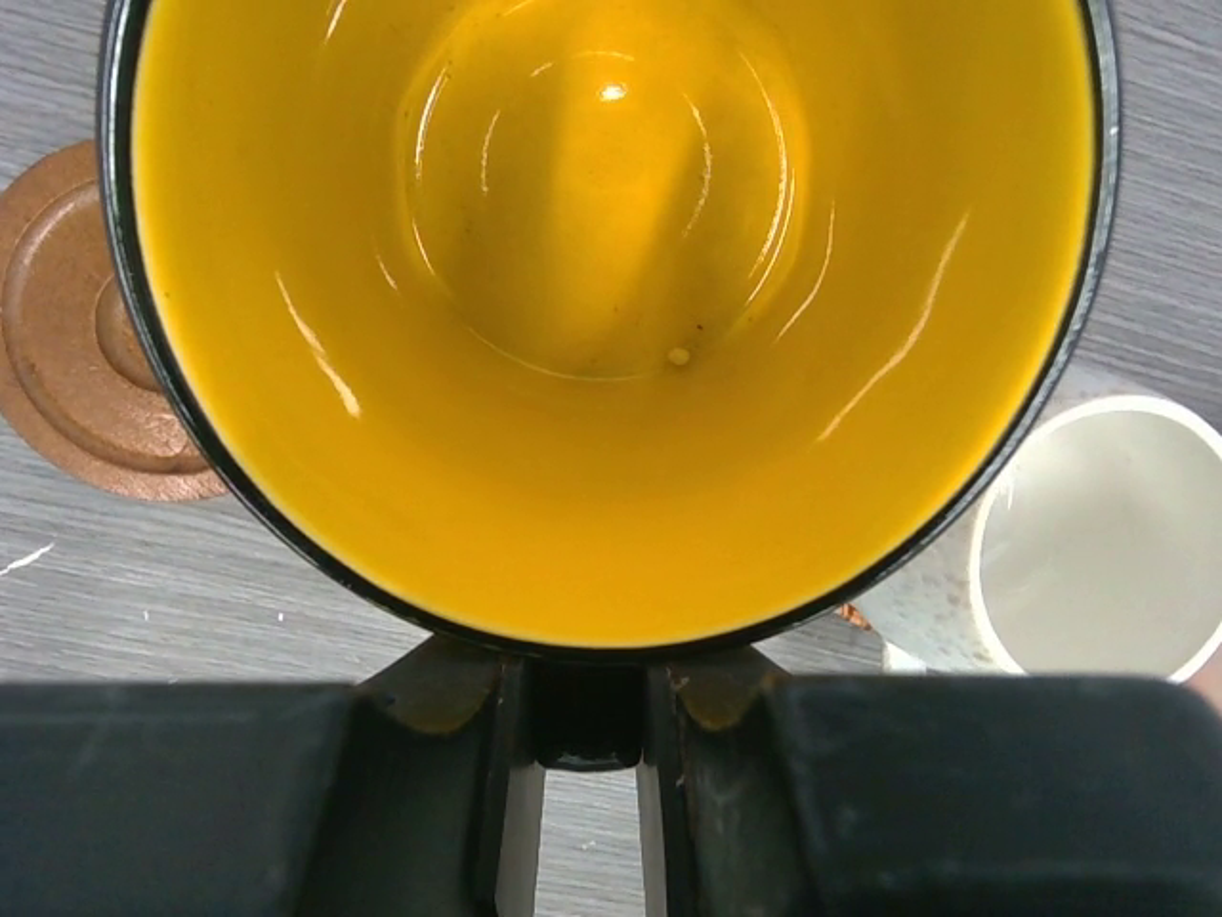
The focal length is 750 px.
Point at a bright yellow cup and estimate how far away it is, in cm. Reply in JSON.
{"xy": [608, 325], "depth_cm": 14.1}
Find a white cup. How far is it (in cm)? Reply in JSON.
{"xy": [1079, 568], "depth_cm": 21.7}
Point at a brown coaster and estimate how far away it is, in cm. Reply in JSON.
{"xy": [83, 400], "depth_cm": 22.3}
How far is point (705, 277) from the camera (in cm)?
13.9
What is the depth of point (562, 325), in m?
0.140
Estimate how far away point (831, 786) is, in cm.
3.3
